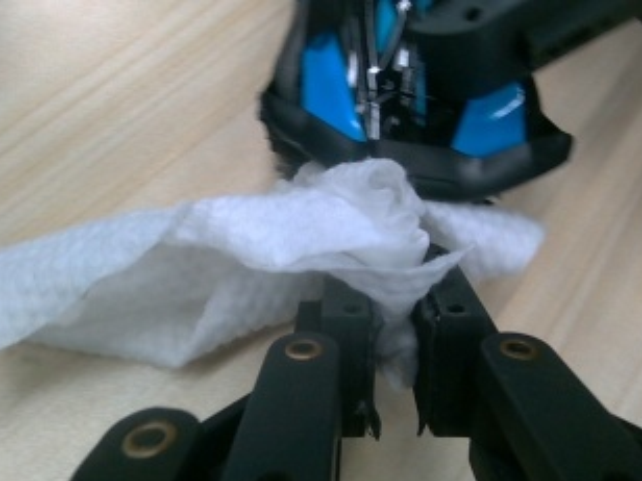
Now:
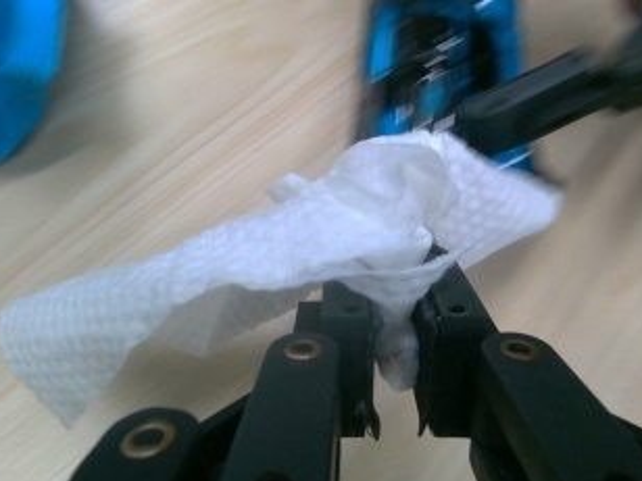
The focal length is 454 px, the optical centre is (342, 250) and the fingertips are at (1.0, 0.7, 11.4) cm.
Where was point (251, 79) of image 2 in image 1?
[146, 11]
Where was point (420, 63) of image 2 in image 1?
out of view
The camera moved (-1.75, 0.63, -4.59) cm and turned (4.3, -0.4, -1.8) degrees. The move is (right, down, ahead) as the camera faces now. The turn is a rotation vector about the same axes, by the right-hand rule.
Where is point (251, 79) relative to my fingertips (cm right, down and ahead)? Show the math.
Same point in image 1: (146, 11)
Lens distortion: small
Corrected for the turn = (146, 11) rotated by (-4.3, 0.4, 1.8) degrees = (163, 48)
Disparity in x = 163 - 251 = -88 px
Pixels from centre = 163 - 342 = -179 px
Depth = (focal length · move right - pixels from centre · move ahead) / disparity = (454 · (-1.75) - (-179) · (-4.59)) / (-88) = (-794.5 - 821.61) / (-88) = -1616.11 / (-88) = 18.4 cm
Right of the camera = (x - centre x) · depth / focal length = (251 - 342) · 18.4 / 454 = -3.7 cm
Down from the camera = (y - centre y) · depth / focal length = (79 - 250) · 18.4 / 454 = -6.9 cm
Offset = (right, down, depth) - fingertips = (-3.7, -6.9, 18.4) - (1.0, 0.7, 11.4) = (-4.7, -7.6, 7.0) cm
Between the fingers? no
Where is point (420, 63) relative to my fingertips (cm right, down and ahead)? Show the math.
Same point in image 1: out of view, so can't triangulate
Depth ≈ 16.4 cm
Right of the camera = (x - centre x) · depth / focal length = (420 - 342) · 16.4 / 454 = 2.8 cm
Down from the camera = (y - centre y) · depth / focal length = (63 - 250) · 16.4 / 454 = -6.8 cm
Offset = (right, down, depth) - fingertips = (2.8, -6.8, 16.4) - (1.0, 0.7, 11.4) = (1.8, -7.5, 5.0) cm
Between the fingers? no
